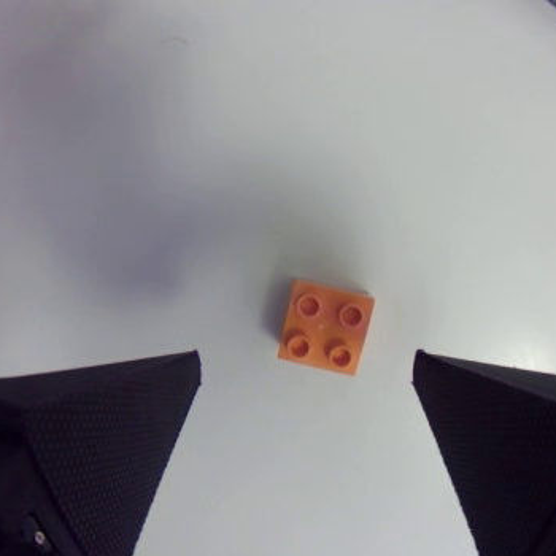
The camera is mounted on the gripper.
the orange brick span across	0.033 m.
